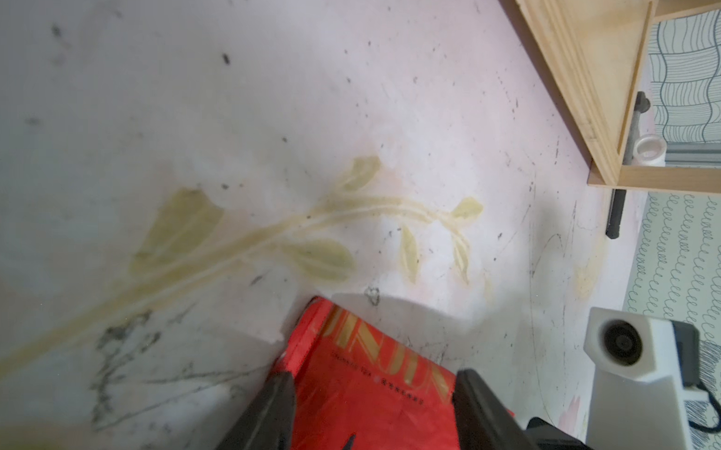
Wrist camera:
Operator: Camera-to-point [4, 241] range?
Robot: approx. 2.3 inches
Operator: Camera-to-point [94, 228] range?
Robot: approx. 2.6 inches
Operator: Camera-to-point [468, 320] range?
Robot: approx. 6.9 inches
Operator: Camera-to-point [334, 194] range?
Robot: approx. 4.1 inches
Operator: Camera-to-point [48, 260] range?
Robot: approx. 2.5 inches
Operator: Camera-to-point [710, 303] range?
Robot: approx. 21.5 inches
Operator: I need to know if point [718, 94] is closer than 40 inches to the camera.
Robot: yep
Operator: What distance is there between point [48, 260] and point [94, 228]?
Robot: approx. 0.3 inches
